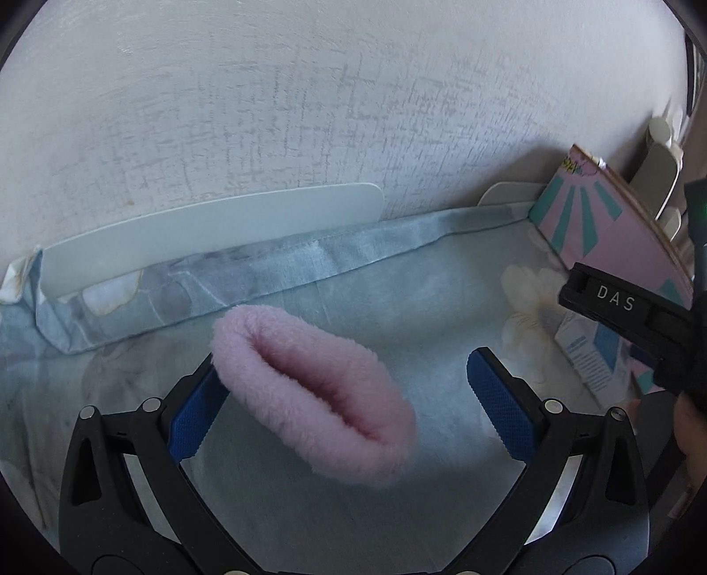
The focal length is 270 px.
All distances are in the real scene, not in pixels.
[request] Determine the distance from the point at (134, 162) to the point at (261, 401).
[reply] Approximately 4.5 in.
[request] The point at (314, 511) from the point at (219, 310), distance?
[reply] I get 4.7 in.
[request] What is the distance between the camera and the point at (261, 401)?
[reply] I'd say 3.0 in.
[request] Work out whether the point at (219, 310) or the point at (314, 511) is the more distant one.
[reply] The point at (219, 310) is more distant.
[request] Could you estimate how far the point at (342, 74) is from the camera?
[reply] Maybe 3.8 in.
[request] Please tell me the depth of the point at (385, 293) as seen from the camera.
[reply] The depth is 6.6 in.
